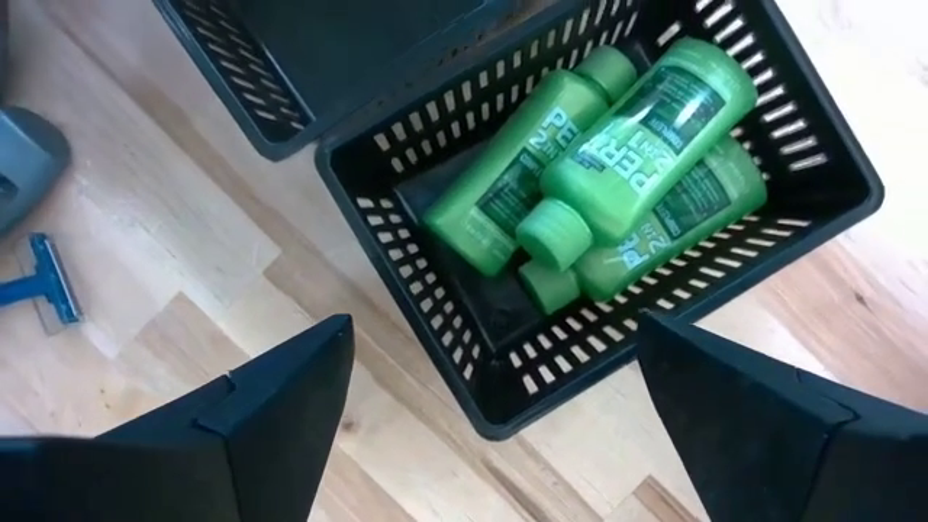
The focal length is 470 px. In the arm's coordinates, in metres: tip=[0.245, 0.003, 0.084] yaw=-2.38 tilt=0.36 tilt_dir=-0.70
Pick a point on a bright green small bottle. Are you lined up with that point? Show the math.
Bright green small bottle: at (719, 193)
Spot straight below the gripper: (495, 305)
Offset right in the image ~ 0.082 m
Offset up in the image ~ 0.044 m
Image right, in the arm's axes = (cos(yaw), sin(yaw)) = (cos(-2.38), sin(-2.38)) = (-0.724, -0.690)
Image up, in the arm's axes = (-sin(yaw), cos(yaw)) = (0.690, -0.724)
Move = offset right * image right + offset up * image up = 0.082 * (-0.724, -0.690) + 0.044 * (0.690, -0.724) = (-0.029, -0.088) m
New position = tip + move = (0.245, 0.003) + (-0.029, -0.088) = (0.216, -0.085) m
Length of the move = sqrt((-0.029)**2 + (-0.088)**2) = 0.093 m
Lined up (within 0.02 m)? 0.093 >= 0.02, so no
